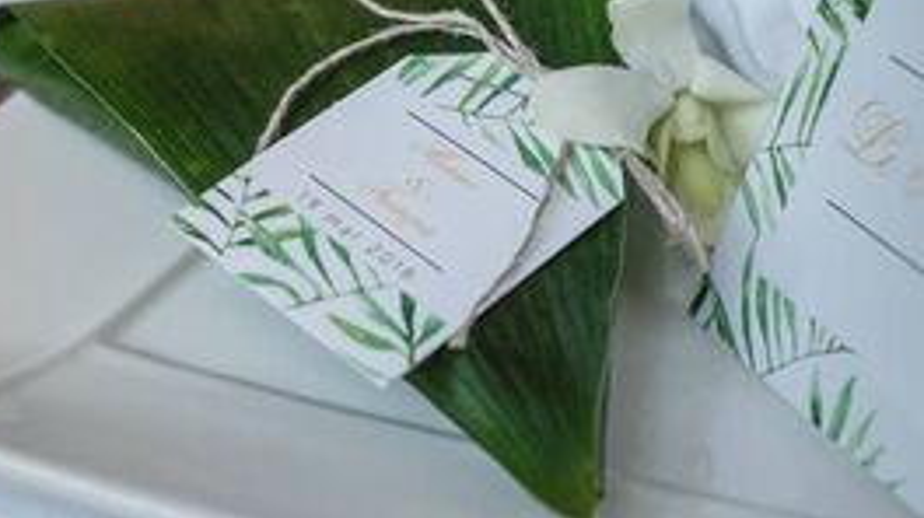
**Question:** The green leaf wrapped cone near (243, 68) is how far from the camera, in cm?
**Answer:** The z-distance from the camera to the green leaf wrapped cone near (243, 68) is 48.8 cm.

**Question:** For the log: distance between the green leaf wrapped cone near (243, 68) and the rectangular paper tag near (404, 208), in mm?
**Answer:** Measured point to point, the green leaf wrapped cone near (243, 68) and the rectangular paper tag near (404, 208) are 45 mm apart.

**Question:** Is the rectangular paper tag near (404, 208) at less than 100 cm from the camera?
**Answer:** yes

